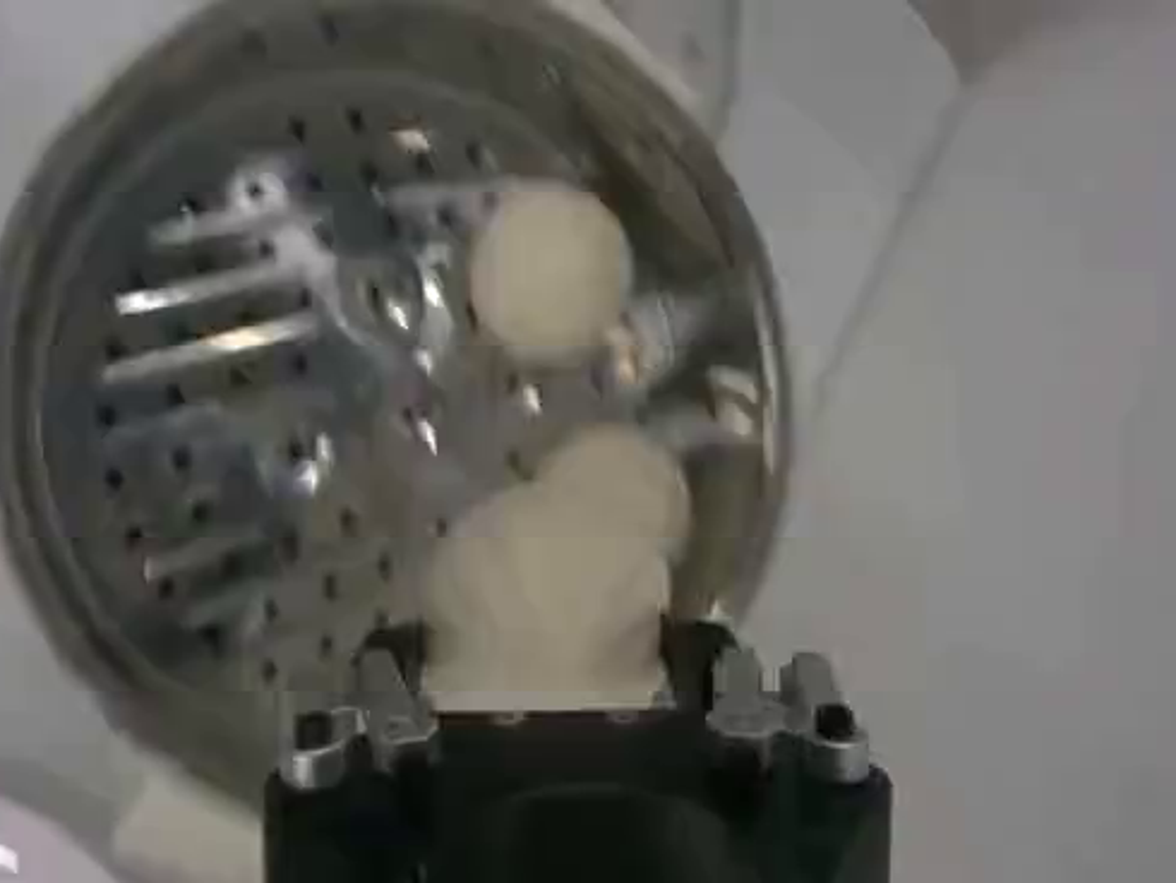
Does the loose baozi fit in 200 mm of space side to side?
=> Yes
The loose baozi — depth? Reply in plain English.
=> Close to 315 mm.
